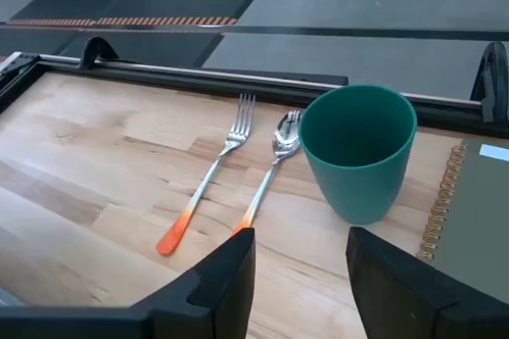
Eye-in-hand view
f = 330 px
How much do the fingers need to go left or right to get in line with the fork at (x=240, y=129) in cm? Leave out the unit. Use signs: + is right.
-4.8
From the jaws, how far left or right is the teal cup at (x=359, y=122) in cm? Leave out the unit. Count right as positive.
5.8
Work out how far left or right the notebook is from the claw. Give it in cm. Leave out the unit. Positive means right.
16.9
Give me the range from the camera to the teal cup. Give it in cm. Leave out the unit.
26.1
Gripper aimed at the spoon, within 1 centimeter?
nope
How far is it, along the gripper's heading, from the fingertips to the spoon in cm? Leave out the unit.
25.1
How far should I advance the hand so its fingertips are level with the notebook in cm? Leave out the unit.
12.4
